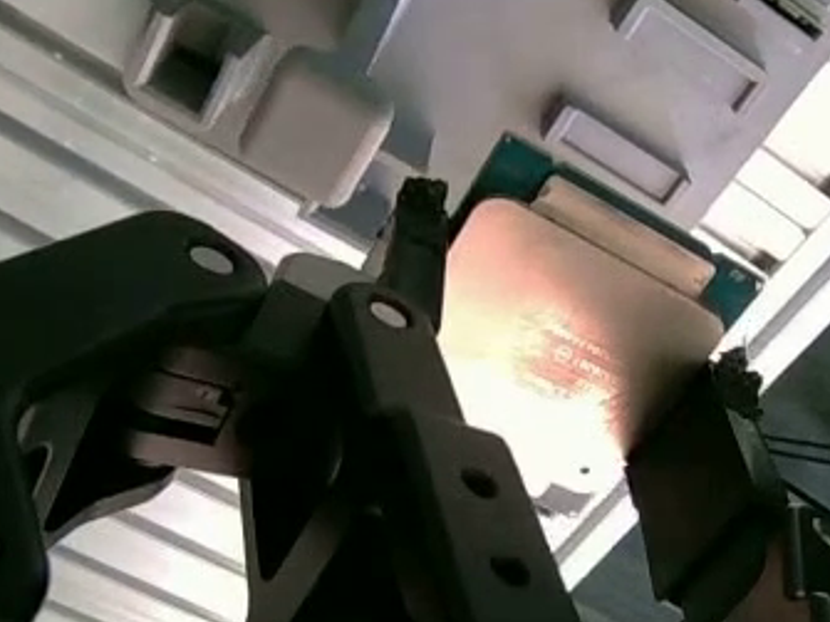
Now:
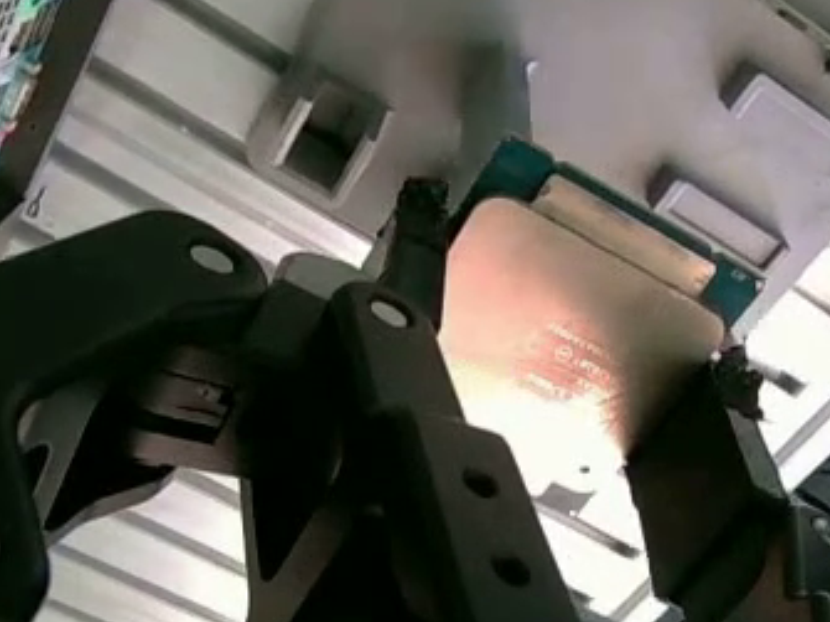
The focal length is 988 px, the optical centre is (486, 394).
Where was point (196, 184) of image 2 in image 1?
[78, 118]
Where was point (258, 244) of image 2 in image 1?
[143, 180]
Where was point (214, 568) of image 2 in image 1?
[120, 527]
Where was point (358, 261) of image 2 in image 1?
[246, 198]
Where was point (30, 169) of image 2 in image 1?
out of view
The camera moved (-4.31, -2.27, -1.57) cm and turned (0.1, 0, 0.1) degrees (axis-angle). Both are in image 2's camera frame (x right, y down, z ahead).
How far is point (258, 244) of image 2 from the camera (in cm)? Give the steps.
In image 1: (143, 180)
Lens distortion: small
Corrected for the turn = (143, 180) rotated by (-0.1, 0, -0.1) degrees = (143, 182)
Disparity in x = 143 − 258 = -115 px
Pixels from centre = 143 − 486 = -343 px
Depth = (focal length × move right − pixels from centre × move ahead) ÷ disparity = (988 × (-4.31) − (-343) × (-1.57)) ÷ (-115) = (-4258.28 − 538.51) ÷ (-115) = -4796.79 ÷ (-115) = 41.7 cm
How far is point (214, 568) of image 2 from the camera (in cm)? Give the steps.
In image 1: (120, 527)
Lens distortion: small
Corrected for the turn = (120, 527) rotated by (-0.1, 0, -0.1) degrees = (120, 529)
Disparity in x = 120 − 214 = -94 px
Pixels from centre = 120 − 486 = -366 px
Depth = (focal length × move right − pixels from centre × move ahead) ÷ disparity = (988 × (-4.31) − (-366) × (-1.57)) ÷ (-94) = (-4258.28 − 574.62) ÷ (-94) = -4832.9 ÷ (-94) = 51.4 cm
